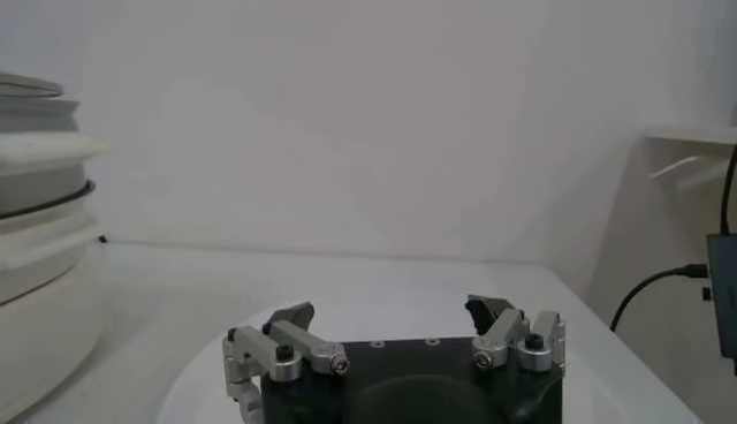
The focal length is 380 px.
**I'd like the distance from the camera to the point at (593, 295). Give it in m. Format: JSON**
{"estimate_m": 0.625}

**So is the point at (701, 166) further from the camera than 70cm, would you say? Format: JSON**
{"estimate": false}

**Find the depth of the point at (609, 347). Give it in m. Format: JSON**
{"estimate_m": 0.386}

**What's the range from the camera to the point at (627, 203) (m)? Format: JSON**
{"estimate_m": 0.572}

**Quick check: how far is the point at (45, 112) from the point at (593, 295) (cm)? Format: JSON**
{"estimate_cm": 73.1}

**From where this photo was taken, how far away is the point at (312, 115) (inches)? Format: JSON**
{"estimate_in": 22.0}

